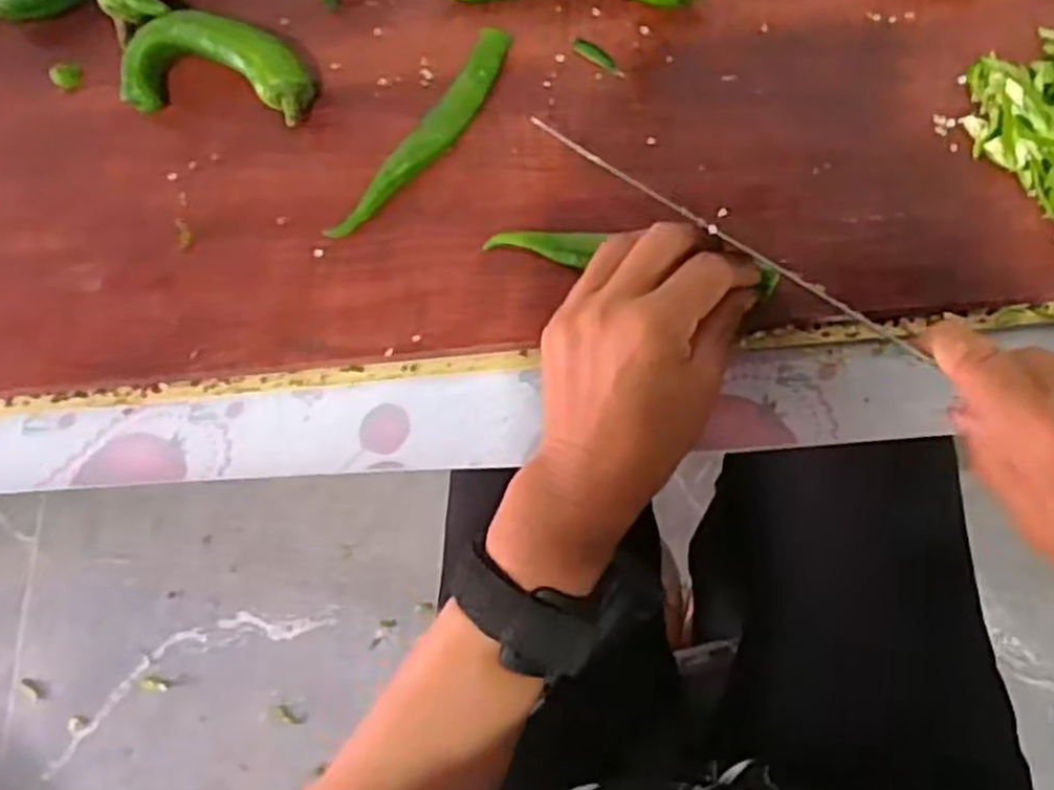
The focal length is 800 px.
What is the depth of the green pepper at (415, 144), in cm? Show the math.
Opposite edges: (503, 30), (341, 238)
Physical size ≈ 13.3 cm
Size in the image = sqrt((503 - 341)^2 + (238 - 30)^2) = 264 px
Distance = focal length * physical size / size in the image = 800 * 13.3 / 264 = 40.3 cm
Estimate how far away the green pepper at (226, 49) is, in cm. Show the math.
Opposite edges: (120, 61), (317, 78)
Physical size ≈ 10.2 cm
Size in the image = sqrt((317 - 120)^2 + (78 - 61)^2) = 198 px
Distance = focal length * physical size / size in the image = 800 * 10.2 / 198 = 41.2 cm
